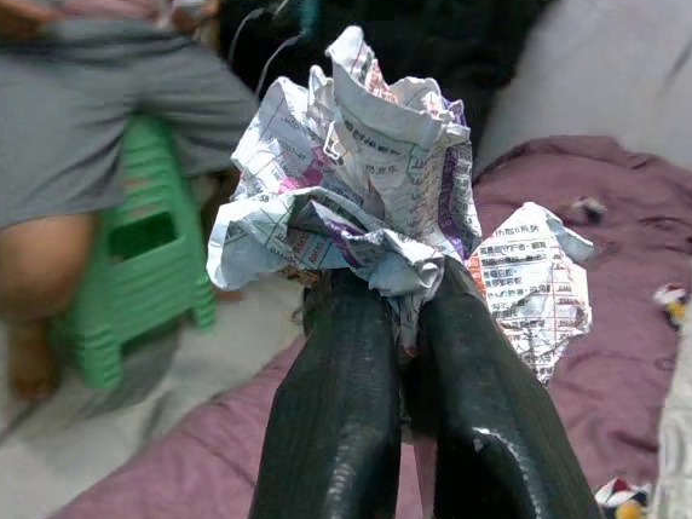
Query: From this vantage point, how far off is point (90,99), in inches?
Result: 32.0
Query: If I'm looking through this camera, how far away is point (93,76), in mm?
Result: 831
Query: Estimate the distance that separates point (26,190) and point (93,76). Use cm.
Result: 24.4
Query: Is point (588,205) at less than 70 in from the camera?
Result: yep
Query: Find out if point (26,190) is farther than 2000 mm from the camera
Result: nope
